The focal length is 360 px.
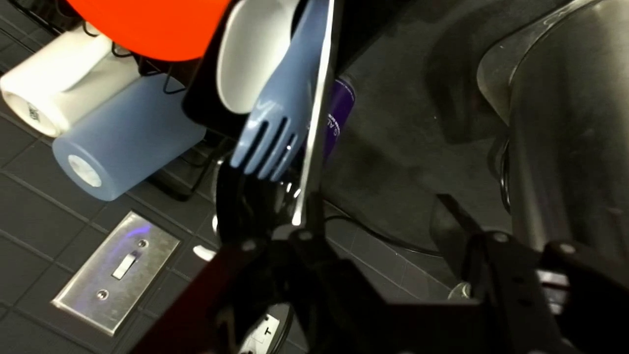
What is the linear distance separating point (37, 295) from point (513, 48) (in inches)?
18.13

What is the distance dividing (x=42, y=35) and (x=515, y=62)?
50.2 centimetres

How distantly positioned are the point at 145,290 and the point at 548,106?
39.2 cm

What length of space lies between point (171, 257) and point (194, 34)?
245 millimetres

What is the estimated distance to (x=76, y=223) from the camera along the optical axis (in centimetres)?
37.6

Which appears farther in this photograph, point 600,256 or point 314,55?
point 314,55

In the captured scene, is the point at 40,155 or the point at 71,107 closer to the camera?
the point at 71,107

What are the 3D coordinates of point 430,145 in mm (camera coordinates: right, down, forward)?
(121, -33, 378)

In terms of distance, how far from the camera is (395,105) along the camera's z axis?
1.171ft

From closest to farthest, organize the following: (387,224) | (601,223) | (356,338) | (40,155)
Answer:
(356,338) < (601,223) < (40,155) < (387,224)

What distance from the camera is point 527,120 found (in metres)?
0.224

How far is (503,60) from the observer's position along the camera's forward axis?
0.895ft

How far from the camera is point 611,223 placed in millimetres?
149

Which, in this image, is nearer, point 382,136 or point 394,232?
point 382,136

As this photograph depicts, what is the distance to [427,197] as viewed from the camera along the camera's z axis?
0.441 m

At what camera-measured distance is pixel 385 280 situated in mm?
529

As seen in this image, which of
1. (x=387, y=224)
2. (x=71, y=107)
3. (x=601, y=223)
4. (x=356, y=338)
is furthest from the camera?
(x=387, y=224)

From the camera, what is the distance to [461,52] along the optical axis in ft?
0.959

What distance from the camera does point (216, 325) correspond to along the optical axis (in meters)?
0.086

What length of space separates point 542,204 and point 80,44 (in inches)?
15.24

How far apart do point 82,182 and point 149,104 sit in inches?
3.80

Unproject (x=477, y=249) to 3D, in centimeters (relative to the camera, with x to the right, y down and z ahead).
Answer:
(5.9, 2.6, 13.0)

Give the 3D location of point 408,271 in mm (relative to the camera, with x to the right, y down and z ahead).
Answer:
(142, 144, 553)
